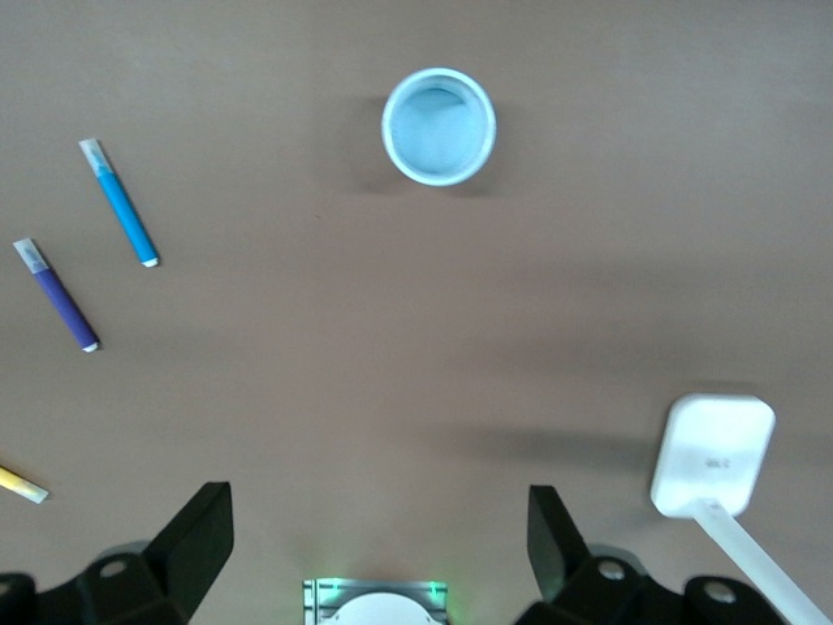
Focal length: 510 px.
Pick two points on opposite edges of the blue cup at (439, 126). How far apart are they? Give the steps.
Actual size ≈ 9.1 cm
Opposite edges: (439, 68), (439, 186)
Apparent size = 186 − 68 = 118 px
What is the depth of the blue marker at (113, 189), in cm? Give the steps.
Actual size ≈ 13.5 cm
Opposite edges: (87, 139), (153, 266)
Apparent size = √((153 − 87)² + (266 − 139)²) = 143 px
Distance = focal length × actual size ÷ apparent size = 510 × 13.5 ÷ 143 = 48.1 cm
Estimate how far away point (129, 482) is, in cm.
62.0
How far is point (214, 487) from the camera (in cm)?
14.3
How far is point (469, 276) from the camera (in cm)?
54.4
